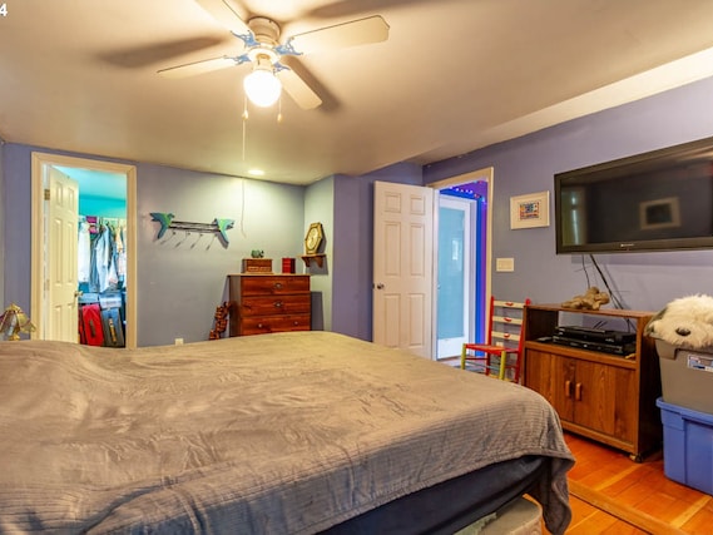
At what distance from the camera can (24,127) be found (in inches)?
100

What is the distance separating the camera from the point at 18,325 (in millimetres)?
2163

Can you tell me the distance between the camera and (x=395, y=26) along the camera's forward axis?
5.06 feet

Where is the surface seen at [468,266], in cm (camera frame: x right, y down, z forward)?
(152, -2, 499)

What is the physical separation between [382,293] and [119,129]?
2755 mm

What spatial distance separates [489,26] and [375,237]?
252cm

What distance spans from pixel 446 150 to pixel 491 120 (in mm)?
1357

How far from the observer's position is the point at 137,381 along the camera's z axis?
4.51 ft

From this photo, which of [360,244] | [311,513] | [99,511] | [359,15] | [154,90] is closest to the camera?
[99,511]

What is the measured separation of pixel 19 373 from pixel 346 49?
179 centimetres

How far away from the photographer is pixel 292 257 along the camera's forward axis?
426 centimetres

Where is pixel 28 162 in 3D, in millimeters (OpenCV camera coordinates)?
(-2705, -867, 2942)

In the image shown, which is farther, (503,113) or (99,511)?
(503,113)

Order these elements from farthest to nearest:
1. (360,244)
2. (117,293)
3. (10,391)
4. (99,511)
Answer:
(117,293)
(360,244)
(10,391)
(99,511)

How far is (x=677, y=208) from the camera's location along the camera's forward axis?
2.22m

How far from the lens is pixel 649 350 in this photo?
2.22 meters

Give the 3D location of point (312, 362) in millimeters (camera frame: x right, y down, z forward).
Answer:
(-199, 431, 1638)

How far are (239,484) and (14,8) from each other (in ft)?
6.40

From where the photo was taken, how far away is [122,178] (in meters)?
4.19

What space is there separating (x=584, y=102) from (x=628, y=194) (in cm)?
78

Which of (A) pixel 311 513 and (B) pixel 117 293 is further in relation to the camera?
(B) pixel 117 293

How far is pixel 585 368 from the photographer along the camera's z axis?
2.38 metres

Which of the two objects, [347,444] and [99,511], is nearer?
[99,511]
